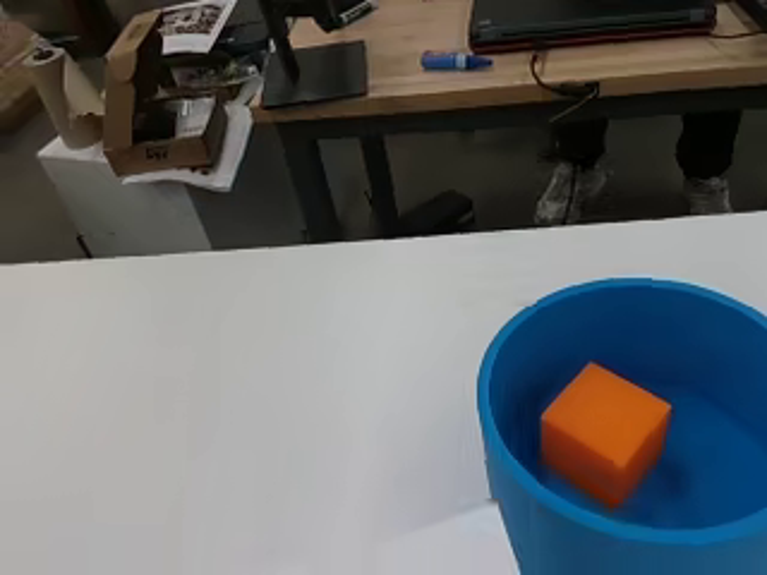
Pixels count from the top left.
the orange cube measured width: 2.8 inches
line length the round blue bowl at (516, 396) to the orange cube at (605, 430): 2.1 inches
